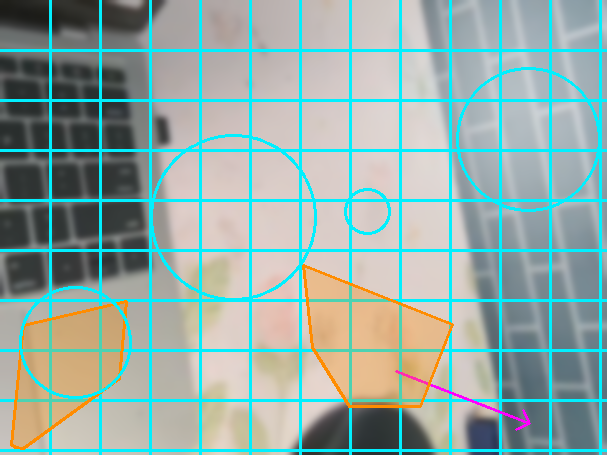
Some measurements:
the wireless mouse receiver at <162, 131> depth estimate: 35.2 cm
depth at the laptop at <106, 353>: 31.1 cm
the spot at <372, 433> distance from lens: 9.5 cm
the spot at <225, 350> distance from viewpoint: 38.0 cm
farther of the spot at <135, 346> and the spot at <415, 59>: The spot at <415, 59>
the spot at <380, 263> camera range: 51.6 cm
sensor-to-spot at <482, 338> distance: 65.9 cm
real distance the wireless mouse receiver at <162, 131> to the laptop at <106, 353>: 11.6 cm
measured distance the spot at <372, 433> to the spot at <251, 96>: 34.4 cm
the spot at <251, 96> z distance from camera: 41.7 cm
